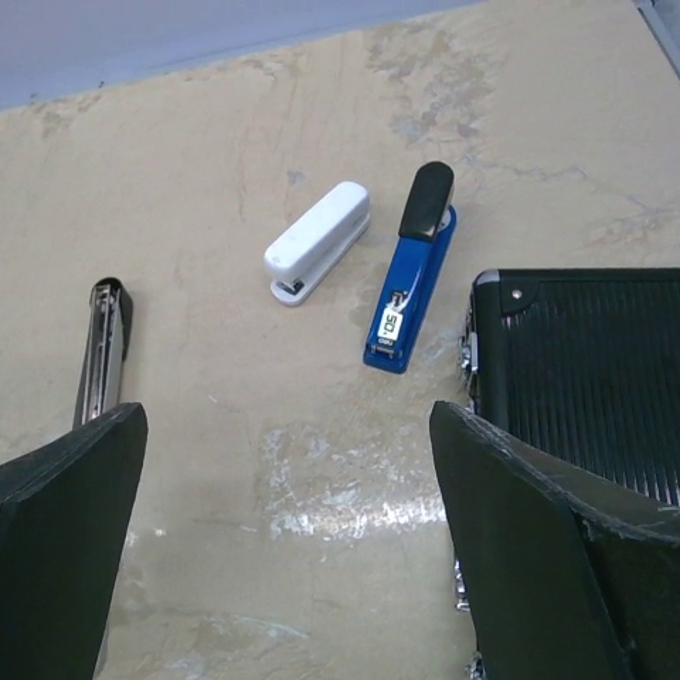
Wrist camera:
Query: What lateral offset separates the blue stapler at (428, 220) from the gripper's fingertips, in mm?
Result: Close to 97mm to the right.
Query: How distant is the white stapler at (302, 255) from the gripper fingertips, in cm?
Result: Approximately 26.6cm.
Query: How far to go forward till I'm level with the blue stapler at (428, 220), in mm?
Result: Estimated 233mm.
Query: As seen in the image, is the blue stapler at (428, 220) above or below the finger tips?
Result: The blue stapler at (428, 220) appears above the finger tips in the image.
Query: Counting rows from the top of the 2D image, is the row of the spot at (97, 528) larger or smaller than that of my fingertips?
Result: The row number is larger for the spot at (97, 528).
